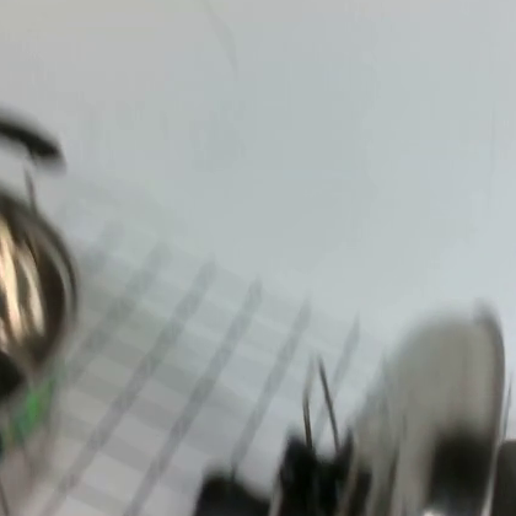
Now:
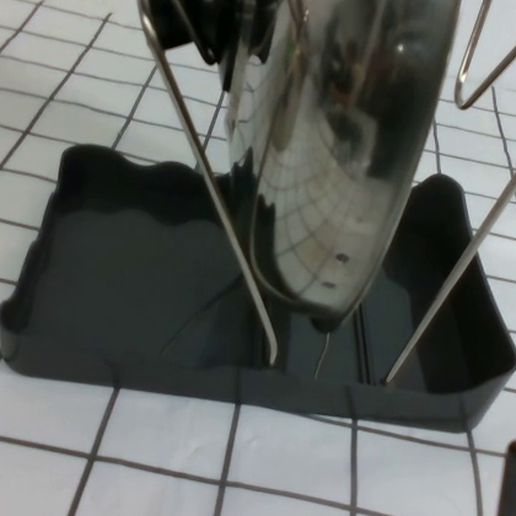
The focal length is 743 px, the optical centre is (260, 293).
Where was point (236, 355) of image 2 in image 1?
out of view
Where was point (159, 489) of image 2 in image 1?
out of view
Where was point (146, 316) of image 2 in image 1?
out of view
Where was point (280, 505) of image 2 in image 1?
out of view
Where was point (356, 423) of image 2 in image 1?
out of view
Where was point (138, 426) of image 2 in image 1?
out of view
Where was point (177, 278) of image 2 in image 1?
out of view
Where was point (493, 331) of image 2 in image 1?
out of view
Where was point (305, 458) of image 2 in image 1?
out of view
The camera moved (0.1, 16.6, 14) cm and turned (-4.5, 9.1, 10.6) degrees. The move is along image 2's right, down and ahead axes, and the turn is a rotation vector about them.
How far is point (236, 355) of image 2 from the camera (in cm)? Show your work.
Same point in image 1: out of view, so can't triangulate
Estimated depth ≈ 32.7 cm
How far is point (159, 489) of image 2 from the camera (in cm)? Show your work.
Same point in image 1: out of view, so can't triangulate
Estimated depth ≈ 26.8 cm
